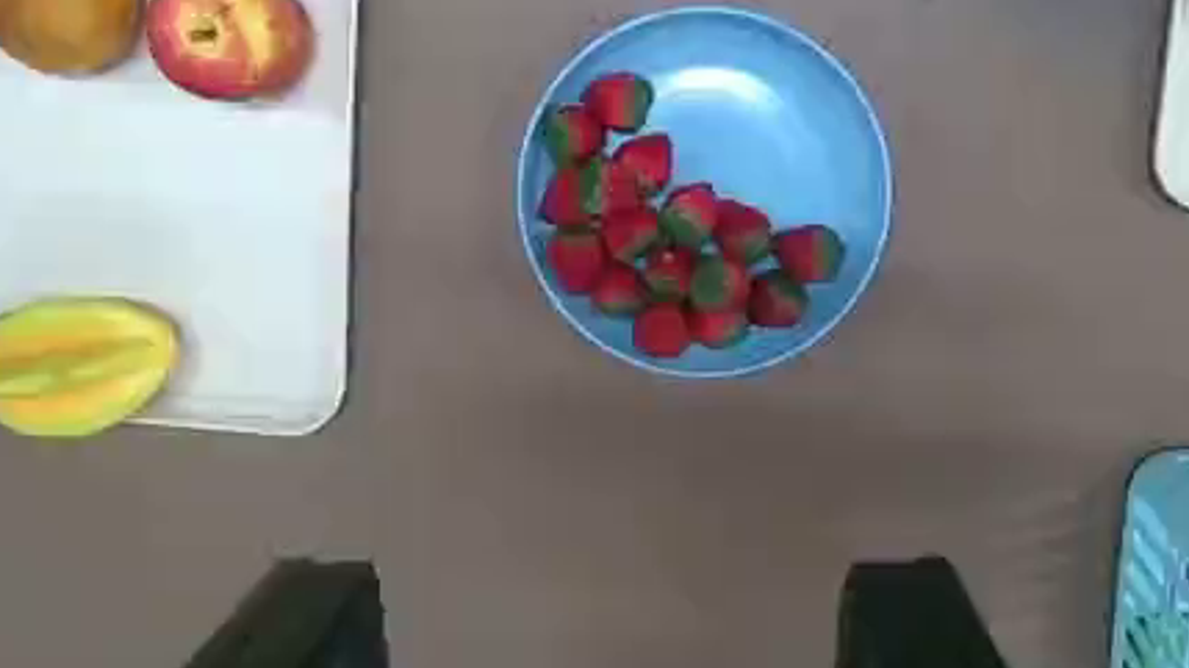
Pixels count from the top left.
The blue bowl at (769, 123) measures 19.8cm across.
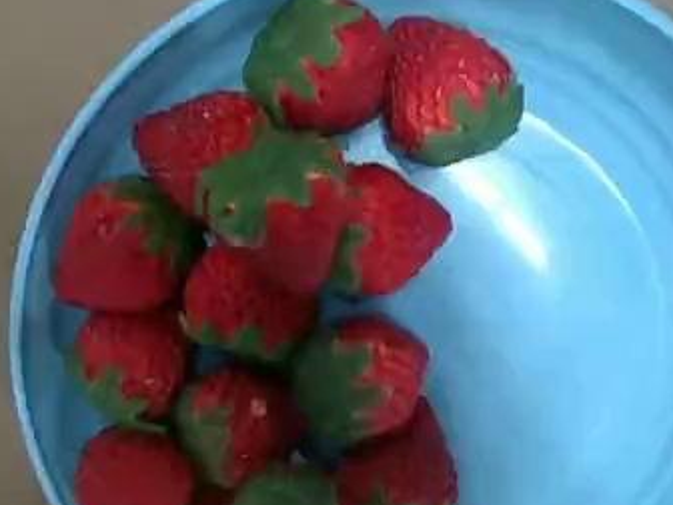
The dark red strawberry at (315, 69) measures 3.0cm across.
